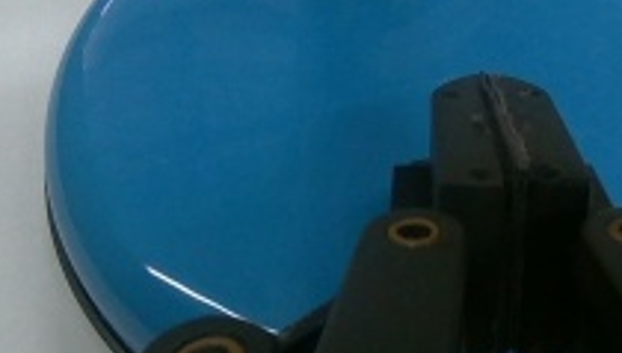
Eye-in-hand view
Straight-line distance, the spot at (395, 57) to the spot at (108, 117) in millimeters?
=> ~55 millimeters
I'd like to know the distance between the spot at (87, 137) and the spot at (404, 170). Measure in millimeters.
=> ~58 millimeters
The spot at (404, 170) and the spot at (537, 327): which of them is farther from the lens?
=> The spot at (404, 170)
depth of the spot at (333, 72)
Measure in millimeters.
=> ~127 millimeters
